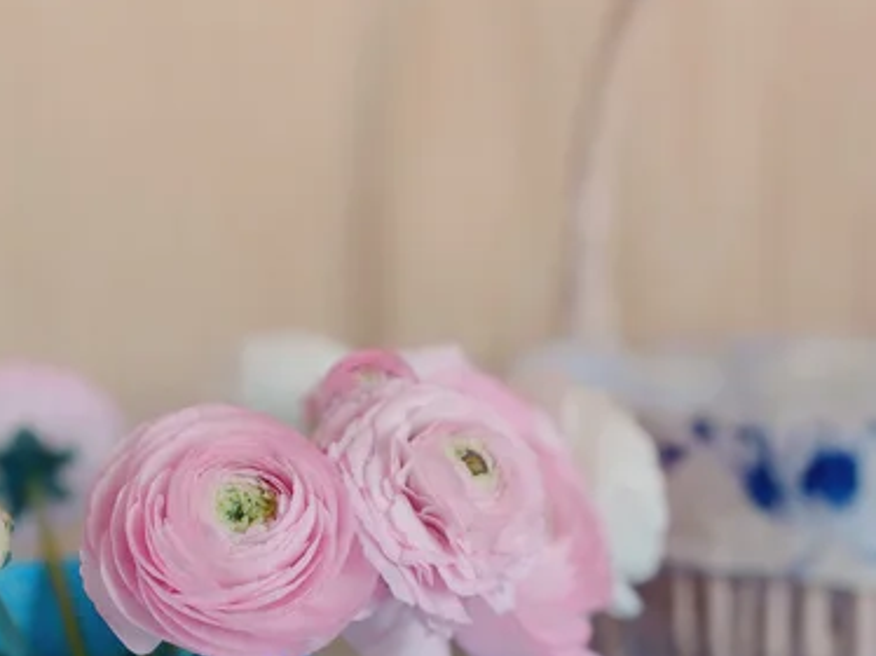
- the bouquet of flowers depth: 463 millimeters
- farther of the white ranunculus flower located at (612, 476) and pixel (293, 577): The white ranunculus flower located at (612, 476)
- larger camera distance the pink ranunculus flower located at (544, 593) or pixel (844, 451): Pixel (844, 451)
